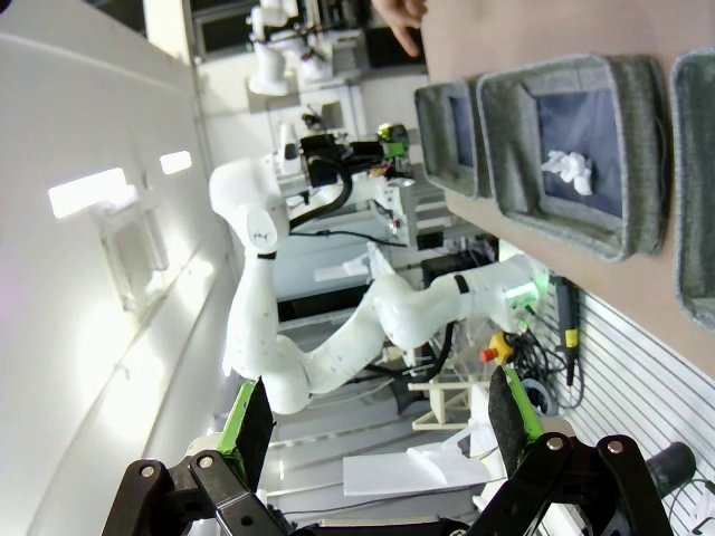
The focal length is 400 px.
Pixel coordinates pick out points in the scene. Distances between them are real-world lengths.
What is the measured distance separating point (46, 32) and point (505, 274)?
10.207 feet

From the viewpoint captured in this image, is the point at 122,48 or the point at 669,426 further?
the point at 122,48

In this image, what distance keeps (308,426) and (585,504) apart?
13.785 feet

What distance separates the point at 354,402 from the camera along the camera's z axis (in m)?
4.229

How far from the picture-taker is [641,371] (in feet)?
1.966

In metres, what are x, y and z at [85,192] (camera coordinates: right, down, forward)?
(-1.868, -0.590, 2.344)

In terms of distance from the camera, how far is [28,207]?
1.696 metres

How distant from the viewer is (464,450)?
1.221 metres

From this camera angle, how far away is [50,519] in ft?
4.103

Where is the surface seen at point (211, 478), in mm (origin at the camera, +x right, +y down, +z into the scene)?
(-40, 55, 99)

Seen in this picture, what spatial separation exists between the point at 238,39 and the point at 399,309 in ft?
21.341

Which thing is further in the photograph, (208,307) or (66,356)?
(208,307)

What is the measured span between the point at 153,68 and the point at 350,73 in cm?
311.8

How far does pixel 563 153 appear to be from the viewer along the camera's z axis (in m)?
0.512

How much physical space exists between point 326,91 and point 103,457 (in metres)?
5.746

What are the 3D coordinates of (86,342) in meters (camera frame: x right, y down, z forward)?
(-1.619, 0.383, 2.062)

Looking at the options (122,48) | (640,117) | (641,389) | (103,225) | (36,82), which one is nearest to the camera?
(640,117)

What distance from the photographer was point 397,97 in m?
4.497

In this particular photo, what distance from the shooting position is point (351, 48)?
2320 mm

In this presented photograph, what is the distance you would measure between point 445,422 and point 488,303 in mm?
1908

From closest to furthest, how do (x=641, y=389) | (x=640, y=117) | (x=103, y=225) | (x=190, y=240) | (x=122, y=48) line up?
(x=640, y=117) < (x=641, y=389) < (x=103, y=225) < (x=122, y=48) < (x=190, y=240)

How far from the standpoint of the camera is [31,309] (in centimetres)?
161.2
